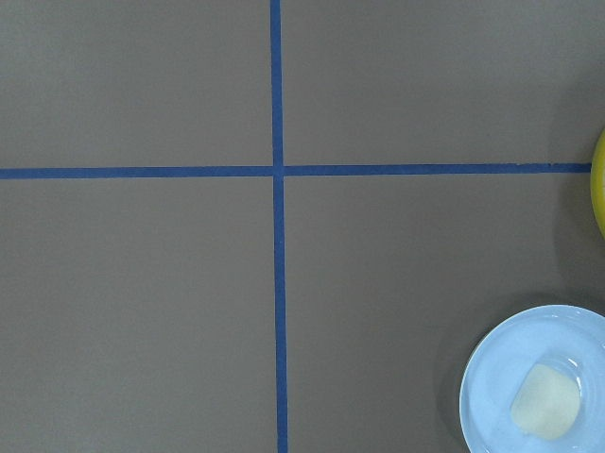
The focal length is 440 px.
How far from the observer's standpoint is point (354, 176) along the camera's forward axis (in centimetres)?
42.4

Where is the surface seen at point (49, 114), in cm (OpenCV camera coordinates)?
(-24.1, -10.8, 41.7)

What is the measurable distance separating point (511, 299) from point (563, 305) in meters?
0.044

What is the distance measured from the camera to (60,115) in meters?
0.417

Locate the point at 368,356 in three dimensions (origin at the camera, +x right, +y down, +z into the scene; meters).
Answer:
(0.063, 0.124, 0.424)

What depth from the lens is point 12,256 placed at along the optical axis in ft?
1.362

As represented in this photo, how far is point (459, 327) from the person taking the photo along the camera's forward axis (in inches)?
16.76

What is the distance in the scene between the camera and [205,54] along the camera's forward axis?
42.1 cm

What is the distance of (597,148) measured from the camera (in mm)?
424

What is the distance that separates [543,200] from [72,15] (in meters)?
0.489

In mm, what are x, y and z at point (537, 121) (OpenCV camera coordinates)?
(230, -105, 429)

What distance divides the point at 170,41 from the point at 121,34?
4.7 centimetres

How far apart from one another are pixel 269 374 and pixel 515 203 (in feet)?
0.954

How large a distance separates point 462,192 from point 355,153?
0.364 ft

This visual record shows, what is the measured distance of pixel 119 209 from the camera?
418 millimetres

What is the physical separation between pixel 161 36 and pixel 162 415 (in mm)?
363

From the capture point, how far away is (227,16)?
0.421 meters

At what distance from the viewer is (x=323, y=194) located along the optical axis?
1.389ft
